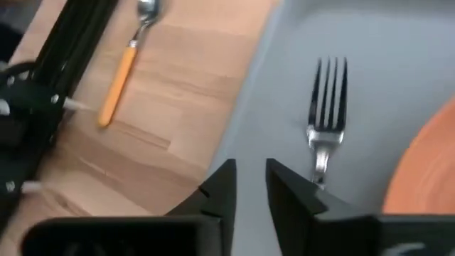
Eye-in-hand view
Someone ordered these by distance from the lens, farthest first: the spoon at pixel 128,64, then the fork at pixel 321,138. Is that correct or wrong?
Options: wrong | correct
correct
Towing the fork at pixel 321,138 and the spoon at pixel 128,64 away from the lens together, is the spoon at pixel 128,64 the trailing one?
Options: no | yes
no
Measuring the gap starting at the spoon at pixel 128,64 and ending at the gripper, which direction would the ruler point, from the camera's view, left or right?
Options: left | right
right
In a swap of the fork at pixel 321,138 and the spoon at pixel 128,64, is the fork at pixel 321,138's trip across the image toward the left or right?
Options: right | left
left
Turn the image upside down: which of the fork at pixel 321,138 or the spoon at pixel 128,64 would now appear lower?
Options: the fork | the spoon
the spoon
